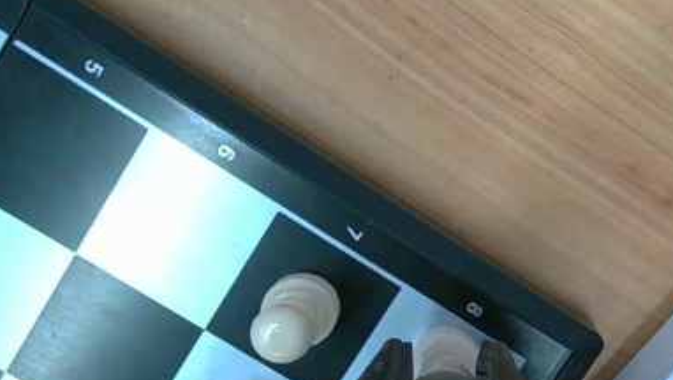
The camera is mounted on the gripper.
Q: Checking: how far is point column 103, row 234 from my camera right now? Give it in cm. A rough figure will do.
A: 17 centimetres
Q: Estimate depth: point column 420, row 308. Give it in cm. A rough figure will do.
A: 17 centimetres
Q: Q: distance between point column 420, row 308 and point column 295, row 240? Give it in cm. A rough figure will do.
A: 3 centimetres
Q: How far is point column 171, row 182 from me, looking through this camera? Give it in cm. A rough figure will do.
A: 17 centimetres
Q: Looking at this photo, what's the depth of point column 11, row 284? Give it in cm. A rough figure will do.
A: 18 centimetres
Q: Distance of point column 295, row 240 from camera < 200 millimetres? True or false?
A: true
